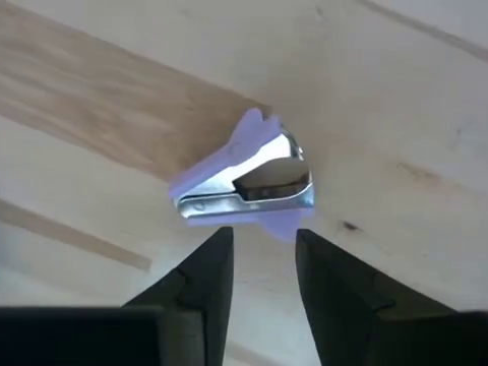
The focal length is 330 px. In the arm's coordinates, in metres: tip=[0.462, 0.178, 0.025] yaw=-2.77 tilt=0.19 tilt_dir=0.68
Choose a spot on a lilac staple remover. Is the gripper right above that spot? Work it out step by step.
Lilac staple remover: pixel (249, 183)
Going straight down, the gripper lands at: (271, 206)
Error right in the image: about -0.010 m
Error up in the image: about 0.007 m
Image right, in the arm's axes = (cos(yaw), sin(yaw)) = (cos(-2.77), sin(-2.77)) = (-0.932, -0.363)
Image up, in the arm's axes = (-sin(yaw), cos(yaw)) = (0.363, -0.932)
Move = error right * image right + error up * image up = -0.010 * (-0.932, -0.363) + 0.007 * (0.363, -0.932) = (0.012, -0.003) m
New position = tip + move = (0.462, 0.178) + (0.012, -0.003) = (0.474, 0.175) m
Distance to move = sqrt(0.012^2 + (-0.003)^2) = 0.012 m
Lined up (within 0.02 m)? 0.012 < 0.02, so yes
